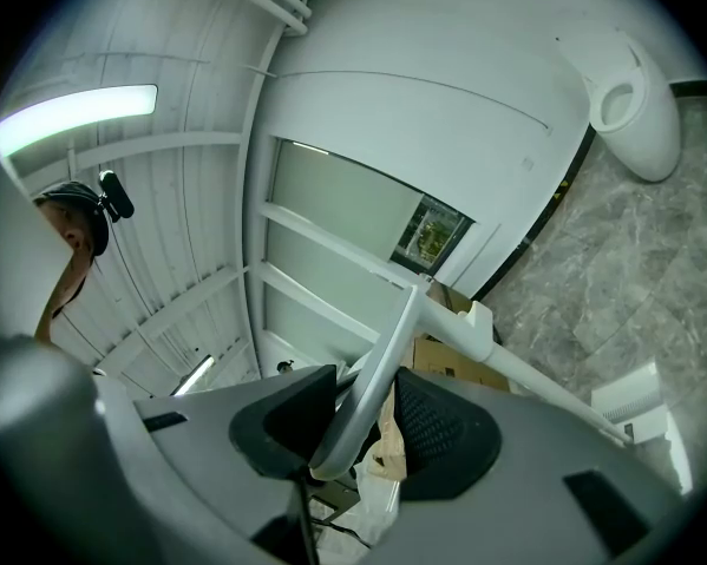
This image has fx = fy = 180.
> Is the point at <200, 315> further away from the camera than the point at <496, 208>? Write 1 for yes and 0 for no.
1
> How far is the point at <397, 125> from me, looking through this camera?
1.03 m.
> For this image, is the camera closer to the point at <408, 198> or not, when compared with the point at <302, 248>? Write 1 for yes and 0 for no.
1
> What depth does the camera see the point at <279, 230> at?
2.07 m.
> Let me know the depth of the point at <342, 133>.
1.20 m.
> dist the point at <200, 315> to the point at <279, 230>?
1.65 m.
